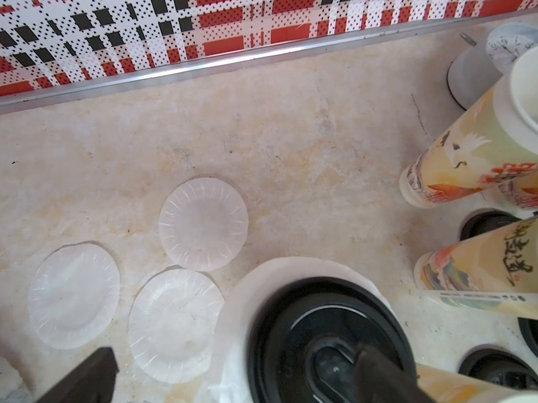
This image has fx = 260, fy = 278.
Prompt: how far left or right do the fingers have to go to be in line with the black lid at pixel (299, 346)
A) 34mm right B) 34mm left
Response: A) 34mm right

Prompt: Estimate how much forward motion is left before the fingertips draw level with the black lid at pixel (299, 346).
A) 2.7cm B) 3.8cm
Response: A) 2.7cm

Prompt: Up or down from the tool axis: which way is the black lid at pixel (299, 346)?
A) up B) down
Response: B) down

